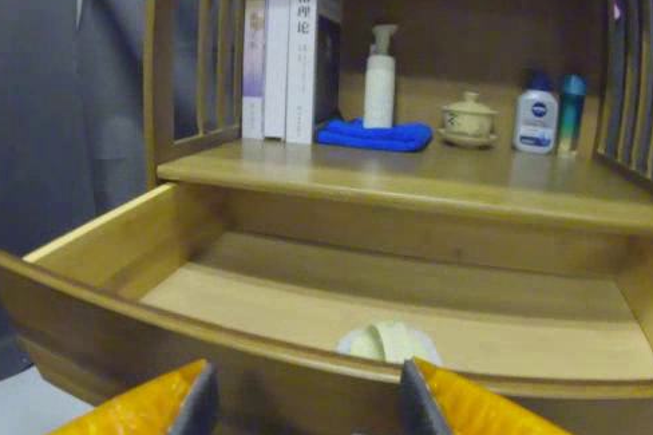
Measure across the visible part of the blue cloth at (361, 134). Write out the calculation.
True span ~ 14.6 cm
Endpoints: (319, 131), (430, 139)
Apparent span = sqrt((430 - 319)**2 + (139 - 131)**2) = 111 px
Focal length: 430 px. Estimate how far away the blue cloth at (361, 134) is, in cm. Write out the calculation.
Distance from the camera = focal length * true span / apparent span = 430 * 14.6 / 111 = 56.6 cm
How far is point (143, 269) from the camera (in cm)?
36.7
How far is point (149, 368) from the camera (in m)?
0.186
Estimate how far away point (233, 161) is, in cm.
44.2
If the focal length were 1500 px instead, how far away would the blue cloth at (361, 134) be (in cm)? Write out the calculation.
Distance from the camera = focal length * true span / apparent span = 1500 * 14.6 / 111 = 197.3 cm
